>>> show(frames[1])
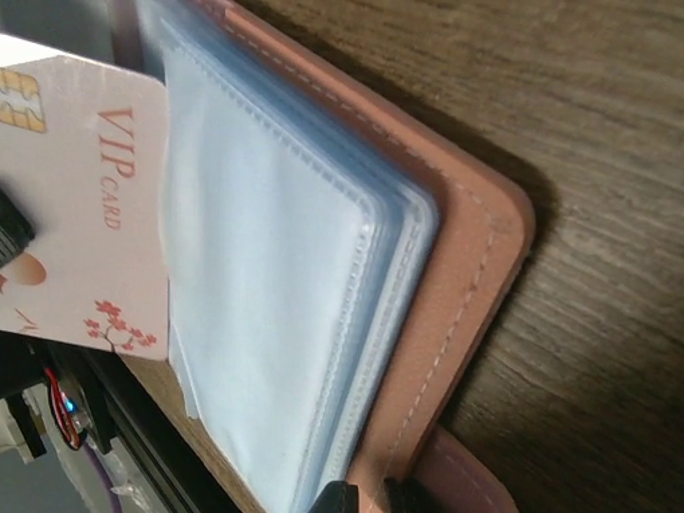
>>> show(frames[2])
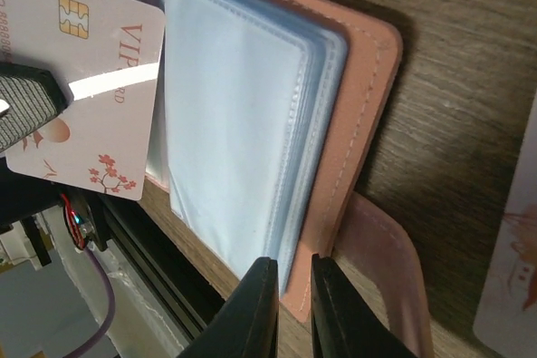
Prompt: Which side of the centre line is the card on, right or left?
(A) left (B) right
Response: (A) left

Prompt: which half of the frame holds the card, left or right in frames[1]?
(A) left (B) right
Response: (A) left

